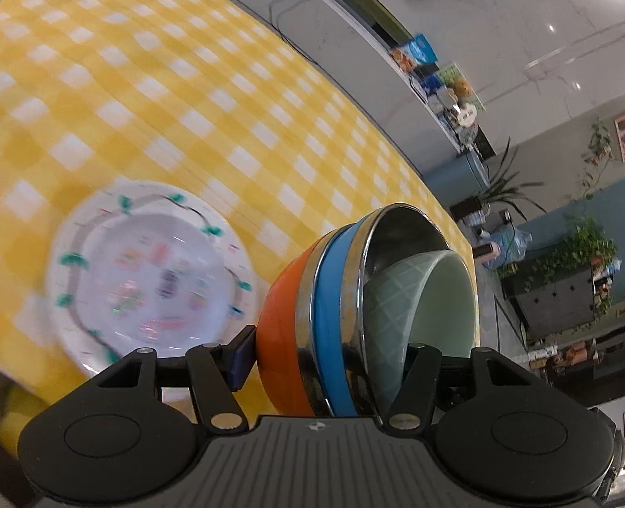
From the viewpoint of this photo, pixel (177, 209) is 187 mm away.
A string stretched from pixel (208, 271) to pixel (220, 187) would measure 85 mm.
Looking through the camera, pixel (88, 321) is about 128 mm away.
